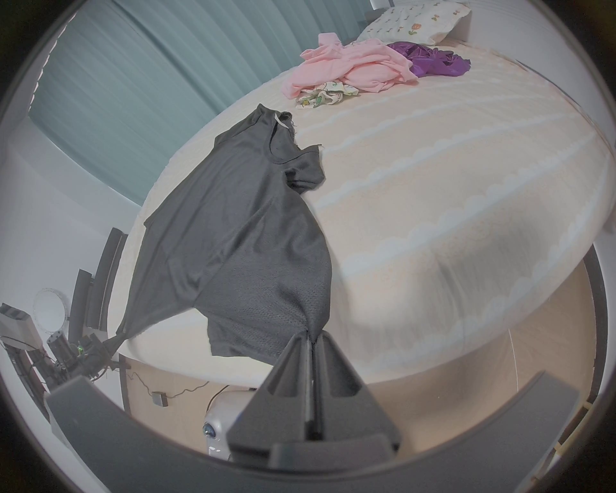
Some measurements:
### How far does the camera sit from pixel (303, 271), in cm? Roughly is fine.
13

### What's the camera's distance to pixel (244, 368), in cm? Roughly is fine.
13

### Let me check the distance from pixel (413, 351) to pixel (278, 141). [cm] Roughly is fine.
32

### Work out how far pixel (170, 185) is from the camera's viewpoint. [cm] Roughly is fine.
55

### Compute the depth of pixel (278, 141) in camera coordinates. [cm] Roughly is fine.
25

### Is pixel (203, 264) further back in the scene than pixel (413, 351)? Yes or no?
yes

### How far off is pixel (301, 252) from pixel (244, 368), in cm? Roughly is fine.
12

